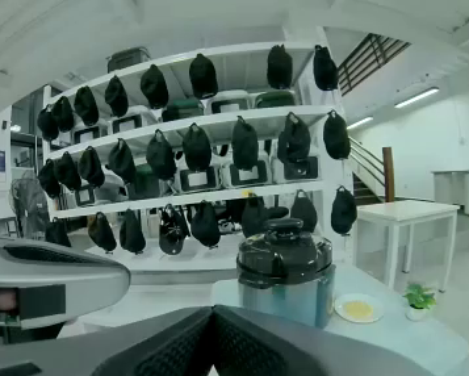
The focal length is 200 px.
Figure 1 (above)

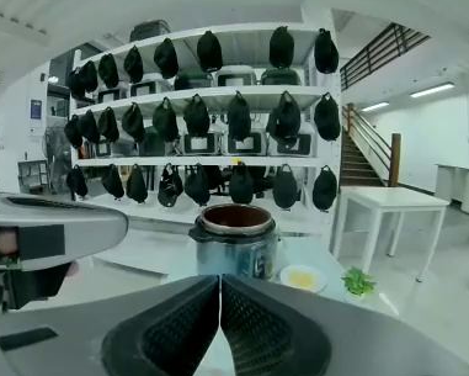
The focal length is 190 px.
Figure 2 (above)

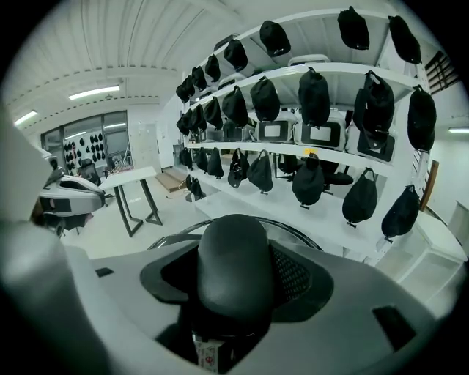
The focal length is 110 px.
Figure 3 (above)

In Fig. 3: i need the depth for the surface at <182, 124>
From the lens, the surface at <182, 124> is about 3.5 feet away.
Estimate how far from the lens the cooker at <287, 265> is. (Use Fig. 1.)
The cooker at <287, 265> appears at a camera distance of 1.3 feet.
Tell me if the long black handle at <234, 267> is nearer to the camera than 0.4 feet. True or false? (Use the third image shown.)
True.
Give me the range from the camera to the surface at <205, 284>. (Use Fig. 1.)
The surface at <205, 284> has a depth from the camera of 5.5 feet.
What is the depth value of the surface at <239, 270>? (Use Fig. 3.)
The surface at <239, 270> has a depth from the camera of 0.2 feet.
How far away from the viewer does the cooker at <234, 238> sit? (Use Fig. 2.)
Relative to the camera, the cooker at <234, 238> sits at a depth of 1.6 feet.
